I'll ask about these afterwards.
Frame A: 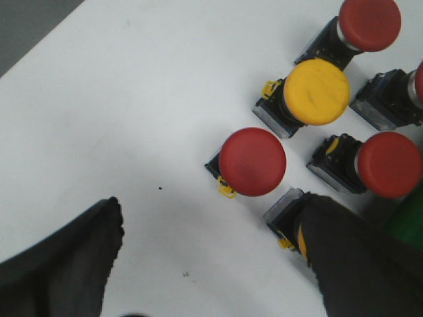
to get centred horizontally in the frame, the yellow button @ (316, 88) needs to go left.
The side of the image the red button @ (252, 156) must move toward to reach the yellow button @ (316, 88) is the right.
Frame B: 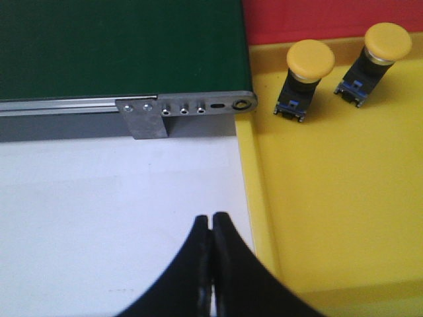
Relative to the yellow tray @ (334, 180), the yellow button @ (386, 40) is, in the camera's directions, 3.0 centimeters to the right, 11.7 centimeters up and 3.3 centimeters back.
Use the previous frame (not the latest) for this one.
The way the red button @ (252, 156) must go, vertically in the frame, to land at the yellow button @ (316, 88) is up.
